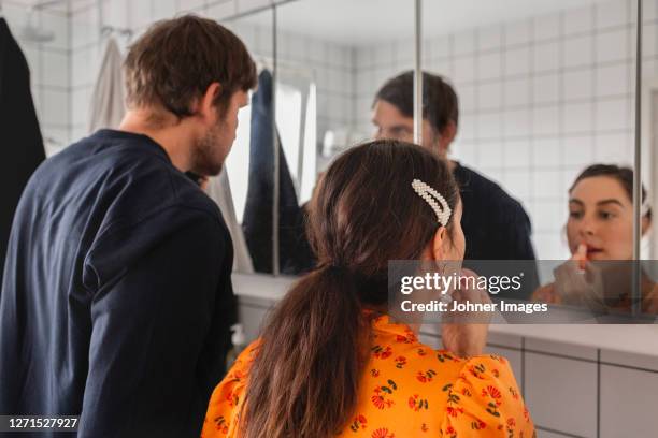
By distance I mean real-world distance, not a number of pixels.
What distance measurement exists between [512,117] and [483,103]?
58 mm

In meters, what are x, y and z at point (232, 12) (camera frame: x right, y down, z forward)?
(-0.23, -0.50, 1.54)

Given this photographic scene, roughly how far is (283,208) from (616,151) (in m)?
0.68

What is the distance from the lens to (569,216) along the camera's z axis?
3.28ft

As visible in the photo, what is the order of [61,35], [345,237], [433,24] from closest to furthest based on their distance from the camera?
[345,237] → [433,24] → [61,35]

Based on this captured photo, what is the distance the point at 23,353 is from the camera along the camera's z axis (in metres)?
1.07

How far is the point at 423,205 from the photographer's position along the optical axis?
0.73m

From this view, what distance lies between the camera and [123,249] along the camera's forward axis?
34.6 inches

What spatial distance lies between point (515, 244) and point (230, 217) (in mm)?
634

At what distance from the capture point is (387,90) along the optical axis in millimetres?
1204

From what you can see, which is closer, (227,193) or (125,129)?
(125,129)

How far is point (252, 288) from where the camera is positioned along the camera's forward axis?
55.6 inches

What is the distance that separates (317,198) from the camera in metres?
0.78

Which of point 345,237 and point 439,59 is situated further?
point 439,59

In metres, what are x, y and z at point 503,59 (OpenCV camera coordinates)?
(0.31, -0.29, 1.14)

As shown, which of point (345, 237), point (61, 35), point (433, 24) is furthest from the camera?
point (61, 35)

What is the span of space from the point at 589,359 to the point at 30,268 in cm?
94

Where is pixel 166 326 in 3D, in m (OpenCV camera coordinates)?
(-0.23, 0.15, 0.89)

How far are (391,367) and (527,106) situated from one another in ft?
2.02

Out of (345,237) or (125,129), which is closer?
(345,237)

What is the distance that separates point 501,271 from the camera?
0.95 m

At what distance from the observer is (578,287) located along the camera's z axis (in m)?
0.94

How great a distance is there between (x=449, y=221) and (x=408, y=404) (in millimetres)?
217
